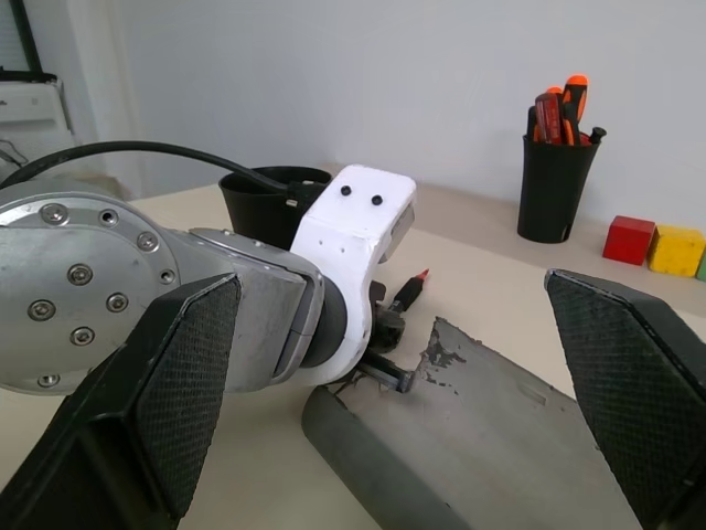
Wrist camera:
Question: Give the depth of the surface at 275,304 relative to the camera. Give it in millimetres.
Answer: About 166 millimetres.

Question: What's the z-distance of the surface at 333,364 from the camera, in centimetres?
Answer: It's roughly 21.1 centimetres from the lens.

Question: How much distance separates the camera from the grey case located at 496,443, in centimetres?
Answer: Its depth is about 21.7 centimetres.

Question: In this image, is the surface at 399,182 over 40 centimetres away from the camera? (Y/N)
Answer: N

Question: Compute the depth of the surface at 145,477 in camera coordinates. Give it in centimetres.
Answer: Somewhere near 6.2 centimetres.

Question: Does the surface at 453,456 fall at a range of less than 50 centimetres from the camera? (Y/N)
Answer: Y

